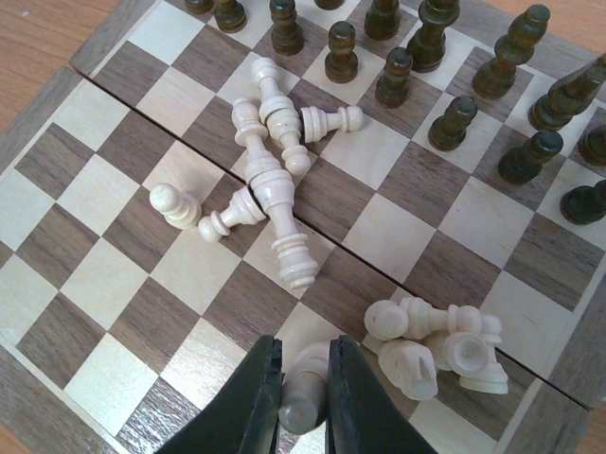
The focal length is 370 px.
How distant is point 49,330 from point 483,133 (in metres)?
0.21

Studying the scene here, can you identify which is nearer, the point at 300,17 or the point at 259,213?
the point at 259,213

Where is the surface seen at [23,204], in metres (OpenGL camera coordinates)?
(-0.135, 0.010, -0.176)

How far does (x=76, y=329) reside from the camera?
6.36 inches

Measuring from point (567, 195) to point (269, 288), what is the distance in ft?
0.43

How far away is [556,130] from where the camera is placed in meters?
0.16

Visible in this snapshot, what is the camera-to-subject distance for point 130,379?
0.508ft

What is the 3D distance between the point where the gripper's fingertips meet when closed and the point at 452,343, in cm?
5.3

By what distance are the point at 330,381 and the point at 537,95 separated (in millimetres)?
165

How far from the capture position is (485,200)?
159 mm

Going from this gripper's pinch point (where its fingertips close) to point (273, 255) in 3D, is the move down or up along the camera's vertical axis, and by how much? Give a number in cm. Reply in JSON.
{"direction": "up", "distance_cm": 1.9}

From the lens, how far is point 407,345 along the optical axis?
120 mm

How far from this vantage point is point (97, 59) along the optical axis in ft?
0.63

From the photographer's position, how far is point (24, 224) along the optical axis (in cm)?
17.4

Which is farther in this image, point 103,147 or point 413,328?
point 103,147

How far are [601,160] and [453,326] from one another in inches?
3.93

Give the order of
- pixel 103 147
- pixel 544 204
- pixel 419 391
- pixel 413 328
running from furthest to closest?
pixel 103 147
pixel 544 204
pixel 413 328
pixel 419 391

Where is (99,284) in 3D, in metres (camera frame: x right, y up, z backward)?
(-0.091, -0.026, -0.165)

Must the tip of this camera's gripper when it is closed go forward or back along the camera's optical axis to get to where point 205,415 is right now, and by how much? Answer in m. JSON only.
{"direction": "back", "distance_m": 0.040}

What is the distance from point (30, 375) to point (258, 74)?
16.7 centimetres

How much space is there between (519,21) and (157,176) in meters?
0.16

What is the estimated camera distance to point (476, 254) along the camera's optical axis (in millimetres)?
154

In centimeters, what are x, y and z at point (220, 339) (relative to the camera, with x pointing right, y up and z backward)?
(-3.5, -4.8, -15.5)

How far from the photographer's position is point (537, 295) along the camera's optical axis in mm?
149

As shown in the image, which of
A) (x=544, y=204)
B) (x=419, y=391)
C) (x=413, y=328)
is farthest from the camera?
(x=544, y=204)

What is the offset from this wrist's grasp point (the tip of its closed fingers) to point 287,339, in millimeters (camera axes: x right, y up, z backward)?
(-8, -14, -57)

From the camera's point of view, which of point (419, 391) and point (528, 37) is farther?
point (528, 37)
